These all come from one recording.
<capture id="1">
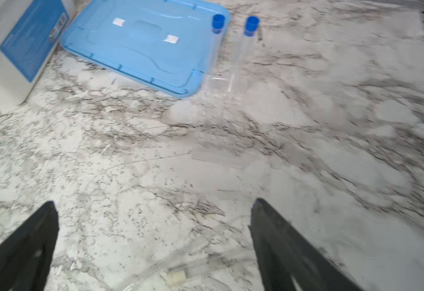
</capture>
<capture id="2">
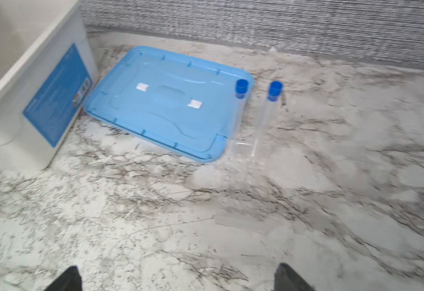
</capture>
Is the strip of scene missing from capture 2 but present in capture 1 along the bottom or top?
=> Bottom.
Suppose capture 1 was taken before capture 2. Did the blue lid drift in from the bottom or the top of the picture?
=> The top.
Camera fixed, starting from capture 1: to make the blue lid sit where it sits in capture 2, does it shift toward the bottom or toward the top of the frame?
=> Toward the bottom.
